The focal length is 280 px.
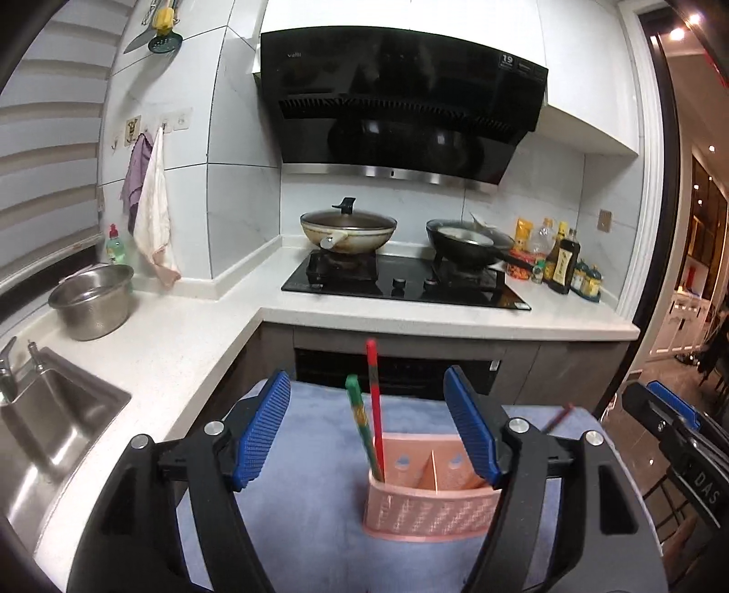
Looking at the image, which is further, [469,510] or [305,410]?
[305,410]

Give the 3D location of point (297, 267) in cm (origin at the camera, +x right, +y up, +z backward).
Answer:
(-22.7, 9.6, -92.8)

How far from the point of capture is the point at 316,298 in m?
0.740

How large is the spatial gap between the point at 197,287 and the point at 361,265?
523 millimetres

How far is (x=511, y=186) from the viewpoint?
1.061 metres

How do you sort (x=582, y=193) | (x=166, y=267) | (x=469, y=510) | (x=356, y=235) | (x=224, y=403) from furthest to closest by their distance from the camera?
(x=582, y=193), (x=356, y=235), (x=166, y=267), (x=224, y=403), (x=469, y=510)

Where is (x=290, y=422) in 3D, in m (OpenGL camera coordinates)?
(-0.121, -0.205, -0.414)

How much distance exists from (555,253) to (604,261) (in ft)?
0.909

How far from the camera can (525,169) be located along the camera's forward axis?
1.024 metres

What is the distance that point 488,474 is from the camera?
62mm

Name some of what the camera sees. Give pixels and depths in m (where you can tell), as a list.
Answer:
- steel bowl [94, 301]
- pink holder [428, 511]: 0.202 m

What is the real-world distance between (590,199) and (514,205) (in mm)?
438

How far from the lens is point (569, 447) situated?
0.062 meters

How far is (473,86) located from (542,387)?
0.978m

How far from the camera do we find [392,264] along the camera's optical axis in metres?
1.041

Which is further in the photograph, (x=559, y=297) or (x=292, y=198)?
(x=292, y=198)

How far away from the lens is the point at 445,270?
0.952 meters

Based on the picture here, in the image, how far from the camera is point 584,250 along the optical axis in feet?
3.424
